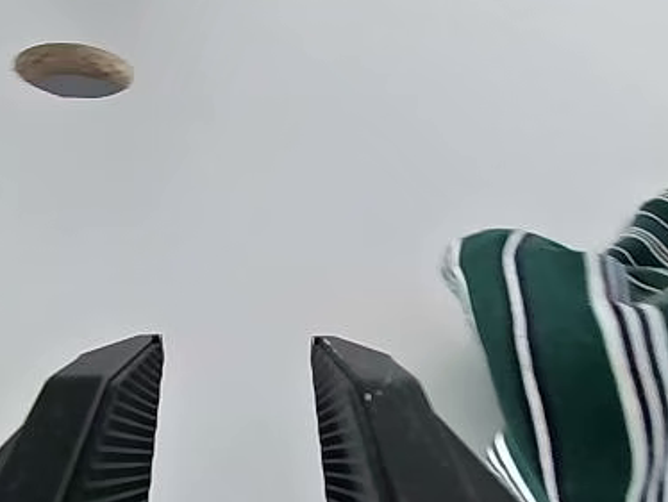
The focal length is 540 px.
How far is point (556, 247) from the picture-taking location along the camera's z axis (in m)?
0.151

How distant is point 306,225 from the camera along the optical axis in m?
0.196

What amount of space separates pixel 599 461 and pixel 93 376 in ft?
0.413

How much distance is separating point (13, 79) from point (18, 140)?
1.69 inches

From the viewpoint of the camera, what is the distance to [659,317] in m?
0.155

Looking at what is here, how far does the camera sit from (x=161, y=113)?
223 mm

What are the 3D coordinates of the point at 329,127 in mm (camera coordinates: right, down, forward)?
(-3, -54, 252)

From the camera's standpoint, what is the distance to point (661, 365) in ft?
0.497

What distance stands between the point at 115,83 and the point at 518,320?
0.609 ft

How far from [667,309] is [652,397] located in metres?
0.025

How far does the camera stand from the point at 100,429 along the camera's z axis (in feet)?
0.197

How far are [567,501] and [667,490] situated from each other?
27 millimetres

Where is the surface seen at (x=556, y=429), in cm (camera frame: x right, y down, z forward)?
(5.5, 4.5, 13.9)

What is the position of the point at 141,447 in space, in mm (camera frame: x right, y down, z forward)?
(-28, 28, 73)

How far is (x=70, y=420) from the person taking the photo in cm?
6.0

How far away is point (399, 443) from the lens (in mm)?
62

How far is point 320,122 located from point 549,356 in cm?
15.2

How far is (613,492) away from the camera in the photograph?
13.8 centimetres
